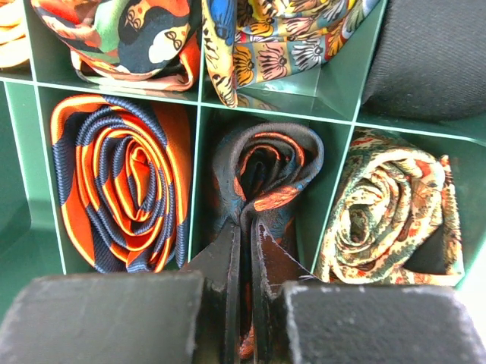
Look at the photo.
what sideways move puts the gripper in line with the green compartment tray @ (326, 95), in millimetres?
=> right by 41 millimetres
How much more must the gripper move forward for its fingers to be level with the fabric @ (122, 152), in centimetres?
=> about 2.1 centimetres
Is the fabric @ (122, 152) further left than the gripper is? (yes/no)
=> yes
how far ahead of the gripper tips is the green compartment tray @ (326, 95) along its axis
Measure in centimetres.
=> about 5.2 centimetres
